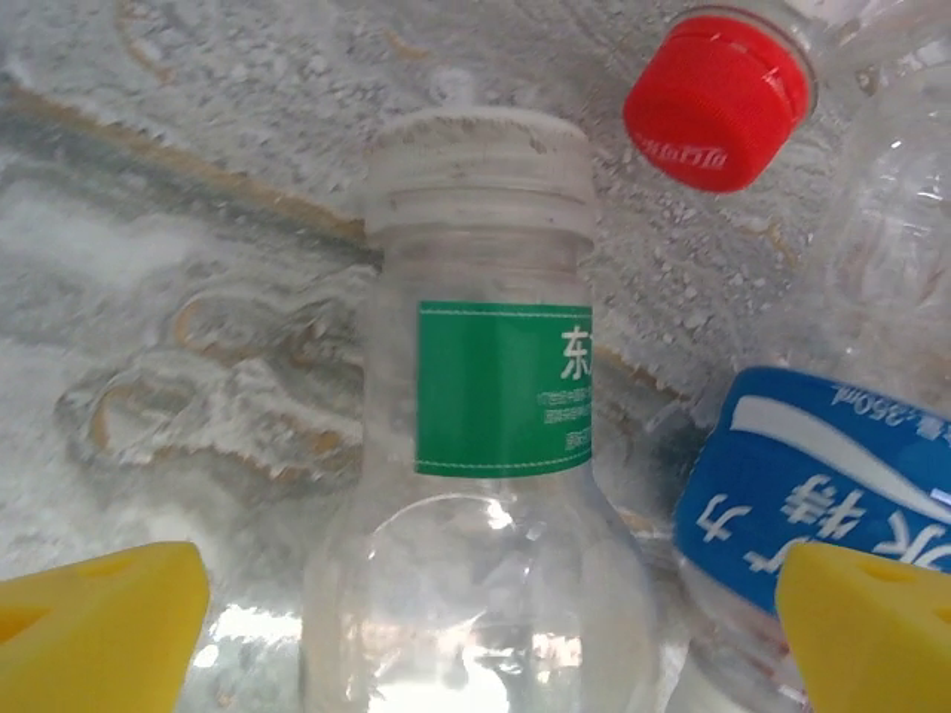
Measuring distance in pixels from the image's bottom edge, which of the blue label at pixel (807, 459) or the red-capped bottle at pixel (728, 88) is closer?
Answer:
the blue label
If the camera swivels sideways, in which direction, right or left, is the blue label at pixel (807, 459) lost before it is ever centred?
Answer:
left
